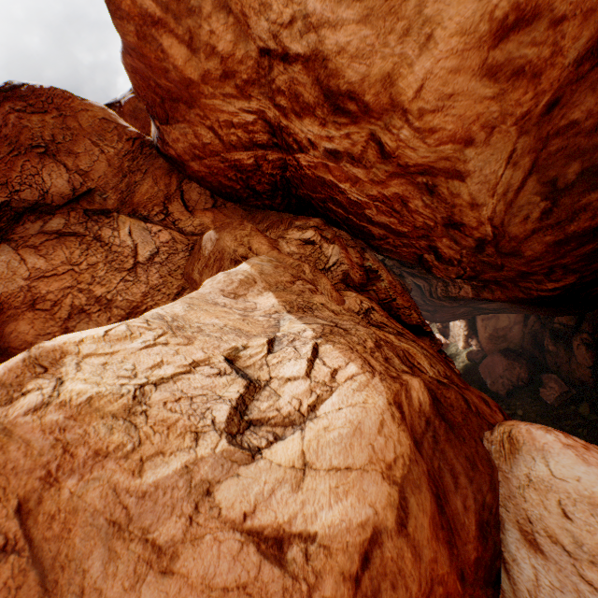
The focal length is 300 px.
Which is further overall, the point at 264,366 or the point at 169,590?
the point at 264,366

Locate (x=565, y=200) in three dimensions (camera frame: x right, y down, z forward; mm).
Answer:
(8706, -3217, 9758)

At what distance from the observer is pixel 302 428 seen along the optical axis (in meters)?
5.35

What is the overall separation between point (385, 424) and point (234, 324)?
14.0 ft

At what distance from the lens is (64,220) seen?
1436 centimetres

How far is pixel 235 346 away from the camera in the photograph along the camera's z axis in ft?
22.9

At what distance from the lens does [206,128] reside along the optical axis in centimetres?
1402

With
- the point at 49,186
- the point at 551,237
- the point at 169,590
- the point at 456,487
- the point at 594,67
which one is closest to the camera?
the point at 169,590

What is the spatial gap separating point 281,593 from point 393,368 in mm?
4413

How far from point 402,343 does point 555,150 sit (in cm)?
751

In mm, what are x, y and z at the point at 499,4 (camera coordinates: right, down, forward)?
(4878, -7175, 7277)

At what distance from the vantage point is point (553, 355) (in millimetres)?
22984

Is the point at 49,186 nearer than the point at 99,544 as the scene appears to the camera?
No

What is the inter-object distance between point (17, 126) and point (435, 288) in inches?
1007

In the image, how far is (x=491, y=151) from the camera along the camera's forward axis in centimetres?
960

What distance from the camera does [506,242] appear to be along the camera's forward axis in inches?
440

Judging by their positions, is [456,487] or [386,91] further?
[386,91]

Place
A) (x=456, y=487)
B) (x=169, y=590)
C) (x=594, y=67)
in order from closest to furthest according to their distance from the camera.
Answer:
1. (x=169, y=590)
2. (x=456, y=487)
3. (x=594, y=67)

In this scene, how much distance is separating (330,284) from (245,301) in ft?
13.6

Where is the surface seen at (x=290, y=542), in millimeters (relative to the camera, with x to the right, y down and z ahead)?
(-130, 3568, 4383)

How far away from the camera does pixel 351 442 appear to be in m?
5.15

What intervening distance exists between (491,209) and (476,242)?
5.60 feet

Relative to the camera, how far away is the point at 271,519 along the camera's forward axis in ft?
14.8
